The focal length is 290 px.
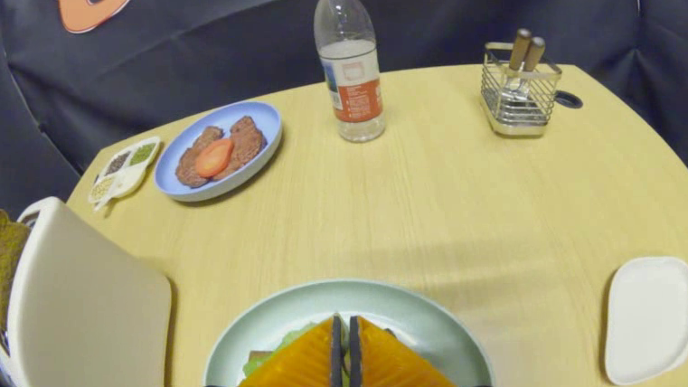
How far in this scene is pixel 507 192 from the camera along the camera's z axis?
0.26m

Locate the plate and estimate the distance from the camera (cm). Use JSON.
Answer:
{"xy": [438, 325], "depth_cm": 16.8}

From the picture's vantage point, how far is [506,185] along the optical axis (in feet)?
0.87

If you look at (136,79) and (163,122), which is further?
(163,122)

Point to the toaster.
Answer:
[85,316]

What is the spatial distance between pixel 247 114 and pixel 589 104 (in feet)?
1.91

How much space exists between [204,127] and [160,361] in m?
0.40

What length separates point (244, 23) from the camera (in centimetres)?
48.6

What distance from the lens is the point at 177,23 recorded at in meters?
0.45

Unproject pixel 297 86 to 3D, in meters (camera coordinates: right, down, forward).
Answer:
(-0.107, -0.282, 0.623)

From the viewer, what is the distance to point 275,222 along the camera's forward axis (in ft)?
0.97

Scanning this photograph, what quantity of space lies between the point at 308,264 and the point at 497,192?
20.0 cm

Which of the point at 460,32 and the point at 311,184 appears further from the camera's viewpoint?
the point at 460,32

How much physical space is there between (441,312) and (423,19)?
0.63m

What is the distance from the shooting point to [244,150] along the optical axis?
1.202ft

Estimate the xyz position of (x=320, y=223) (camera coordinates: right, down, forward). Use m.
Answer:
(-0.023, 0.034, 0.282)

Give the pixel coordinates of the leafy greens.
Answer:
(286, 341)

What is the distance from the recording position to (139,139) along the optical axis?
53.6 centimetres

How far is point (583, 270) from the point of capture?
0.18 metres

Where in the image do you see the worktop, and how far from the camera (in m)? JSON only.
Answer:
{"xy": [452, 208], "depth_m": 0.262}

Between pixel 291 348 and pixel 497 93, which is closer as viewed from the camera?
pixel 291 348
